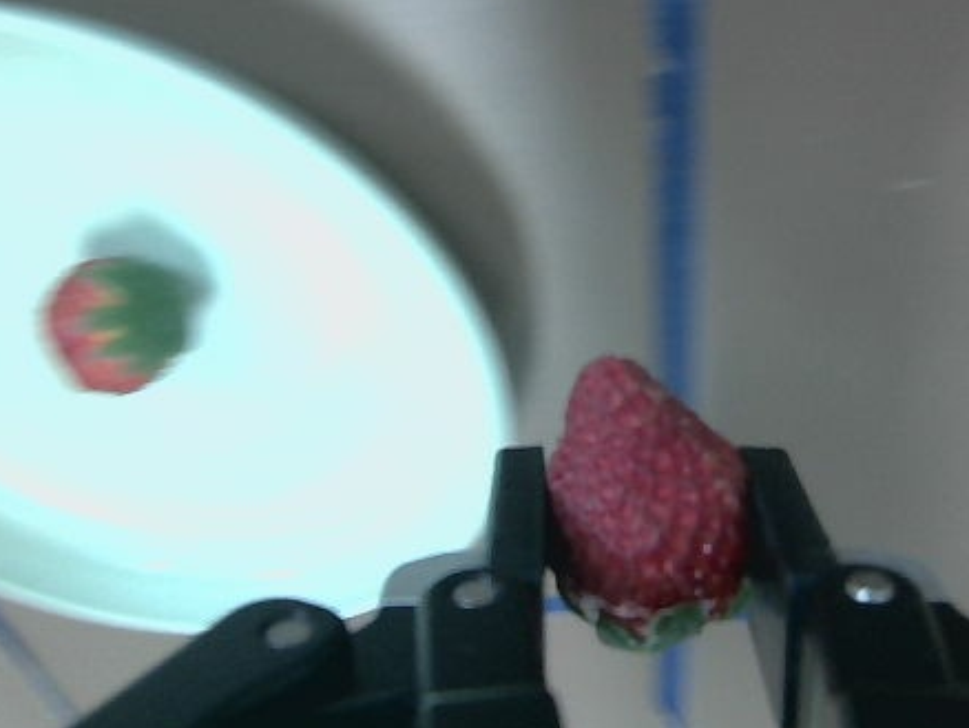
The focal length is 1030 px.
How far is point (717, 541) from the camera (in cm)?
12.7
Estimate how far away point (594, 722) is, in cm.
37.2
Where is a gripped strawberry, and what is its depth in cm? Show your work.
Pixel: (649, 485)
Opposite edges: (648, 372), (648, 649)
Span in pixels = 649 − 372 = 277 px
Real span ≈ 3.5 cm
Distance from the camera = focal length × real span ÷ span in pixels = 1030 × 3.5 ÷ 277 = 13.0 cm
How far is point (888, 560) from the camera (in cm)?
30.0
